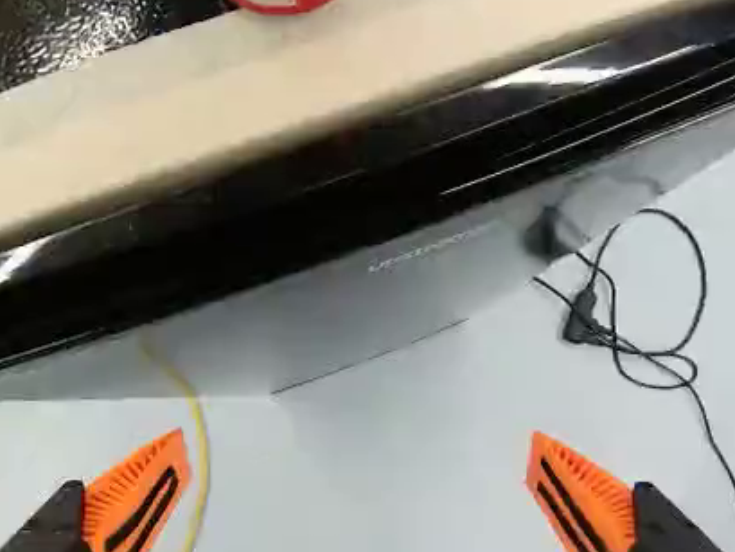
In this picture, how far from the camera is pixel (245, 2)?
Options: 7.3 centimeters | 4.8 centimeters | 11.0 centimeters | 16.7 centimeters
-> 16.7 centimeters
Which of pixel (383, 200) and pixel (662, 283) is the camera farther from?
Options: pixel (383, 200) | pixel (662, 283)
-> pixel (662, 283)
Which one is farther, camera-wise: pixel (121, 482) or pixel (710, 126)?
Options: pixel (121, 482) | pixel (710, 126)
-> pixel (710, 126)
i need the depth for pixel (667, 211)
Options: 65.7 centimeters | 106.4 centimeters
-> 106.4 centimeters
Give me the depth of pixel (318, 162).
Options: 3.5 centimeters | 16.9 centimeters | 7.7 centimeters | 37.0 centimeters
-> 16.9 centimeters
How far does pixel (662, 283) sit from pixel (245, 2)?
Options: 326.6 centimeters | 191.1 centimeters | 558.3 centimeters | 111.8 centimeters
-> 111.8 centimeters
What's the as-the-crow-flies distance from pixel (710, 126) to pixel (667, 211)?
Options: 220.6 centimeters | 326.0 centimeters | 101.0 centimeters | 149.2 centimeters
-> 101.0 centimeters
